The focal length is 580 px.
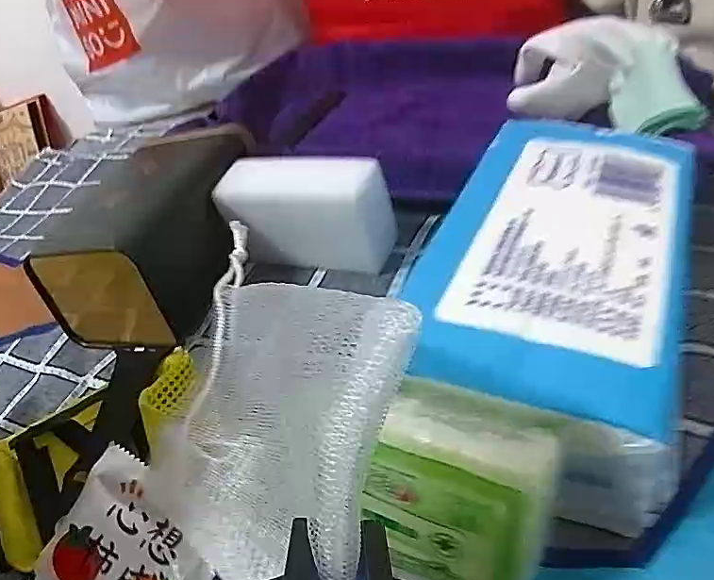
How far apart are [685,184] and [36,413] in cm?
30.6

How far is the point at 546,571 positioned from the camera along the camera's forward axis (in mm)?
150

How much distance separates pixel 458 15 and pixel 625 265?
352 millimetres

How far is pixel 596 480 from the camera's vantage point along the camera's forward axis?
143mm

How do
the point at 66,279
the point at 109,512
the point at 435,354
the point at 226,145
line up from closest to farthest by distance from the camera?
the point at 435,354 < the point at 109,512 < the point at 66,279 < the point at 226,145

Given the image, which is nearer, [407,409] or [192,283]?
[407,409]

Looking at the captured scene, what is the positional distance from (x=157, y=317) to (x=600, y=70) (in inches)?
11.78

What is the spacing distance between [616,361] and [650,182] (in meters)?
0.093

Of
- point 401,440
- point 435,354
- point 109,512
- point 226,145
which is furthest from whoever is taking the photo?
point 226,145

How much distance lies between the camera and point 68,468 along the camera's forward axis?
7.95 inches

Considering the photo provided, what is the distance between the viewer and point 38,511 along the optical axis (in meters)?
0.189

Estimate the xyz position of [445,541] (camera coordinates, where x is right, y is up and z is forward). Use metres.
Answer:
(0.023, -0.063, 0.135)

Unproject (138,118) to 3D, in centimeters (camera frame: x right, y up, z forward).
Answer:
(-22.1, 18.4, 55.5)

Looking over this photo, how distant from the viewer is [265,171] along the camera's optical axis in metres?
0.277

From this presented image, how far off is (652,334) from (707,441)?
0.064 metres

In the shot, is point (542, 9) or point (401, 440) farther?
point (542, 9)

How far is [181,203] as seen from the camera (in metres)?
0.267

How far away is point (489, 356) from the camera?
0.150 m

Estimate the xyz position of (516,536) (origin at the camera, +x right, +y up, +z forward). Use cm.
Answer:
(3.8, -5.7, 12.5)

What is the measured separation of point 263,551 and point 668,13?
1.456 ft

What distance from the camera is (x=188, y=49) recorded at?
1.584ft

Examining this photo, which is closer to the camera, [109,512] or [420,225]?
[109,512]

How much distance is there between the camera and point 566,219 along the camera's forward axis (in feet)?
0.617
